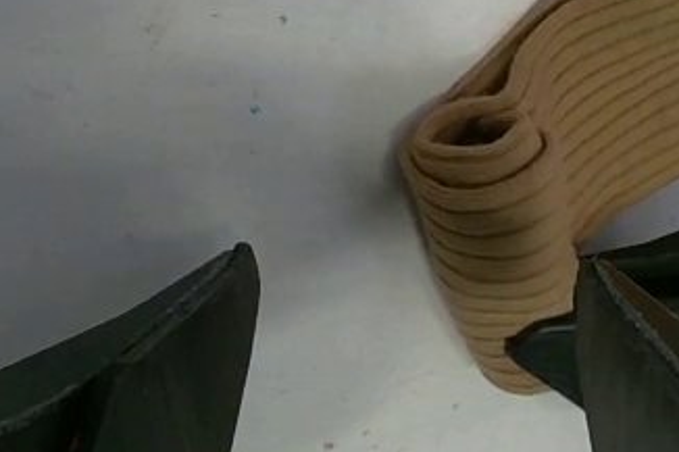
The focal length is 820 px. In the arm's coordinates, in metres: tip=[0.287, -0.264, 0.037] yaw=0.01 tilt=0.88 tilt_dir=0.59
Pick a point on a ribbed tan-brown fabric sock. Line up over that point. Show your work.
Ribbed tan-brown fabric sock: at (577, 107)
Spot straight below the gripper: (313, 214)
Error right in the image ≈ 0.074 m
Error up in the image ≈ 0.007 m
Image right, in the arm's axes = (cos(yaw), sin(yaw)) = (cos(0.01), sin(0.01)) = (1.000, 0.010)
Image up, in the arm's axes = (-sin(yaw), cos(yaw)) = (-0.010, 1.000)
Move = error right × image right + error up × image up = 0.074 × (1.000, 0.010) + 0.007 × (-0.010, 1.000) = (0.074, 0.008) m
Goal = tip + move = (0.287, -0.264) + (0.074, 0.008) = (0.361, -0.256) m
Distance to move = √(0.074² + 0.008²) = 0.074 m
Lined up before the move (within 0.02 m)? 0.074 ≥ 0.02, so no
